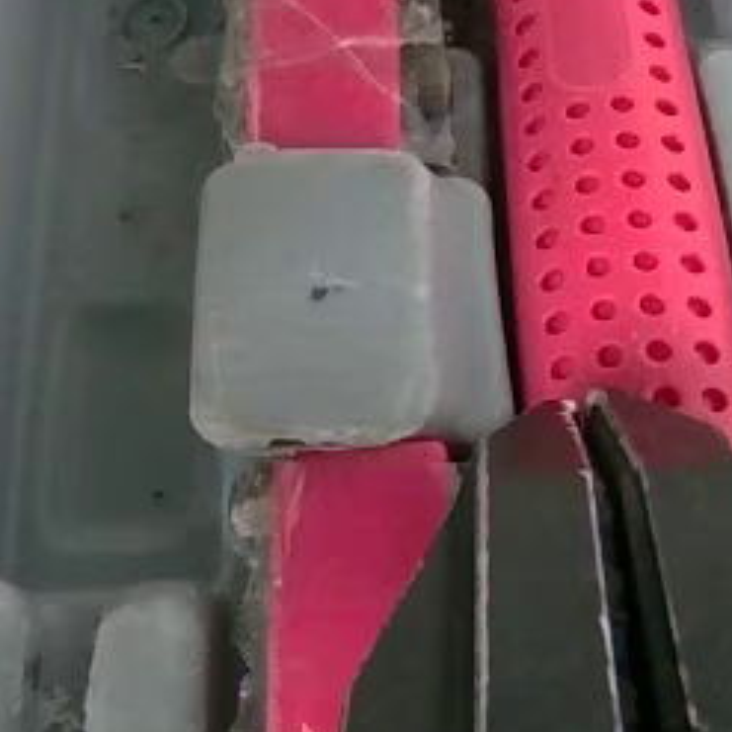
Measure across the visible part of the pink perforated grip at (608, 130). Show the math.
True size ≈ 2.0 cm
Edge pixels: (503, 142), (700, 120)
Size in the image = √((700 - 503)² + (142 - 120)²) = 198 px
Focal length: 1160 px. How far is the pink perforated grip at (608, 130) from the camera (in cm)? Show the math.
Distance = focal length × true size / size in the image = 1160 × 2.0 / 198 = 11.7 cm
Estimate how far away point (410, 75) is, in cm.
12.1
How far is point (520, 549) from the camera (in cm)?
7.3
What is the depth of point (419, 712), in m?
0.062
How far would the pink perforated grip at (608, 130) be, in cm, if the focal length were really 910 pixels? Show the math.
Distance = focal length × true size / size in the image = 910 × 2.0 / 198 = 9.2 cm
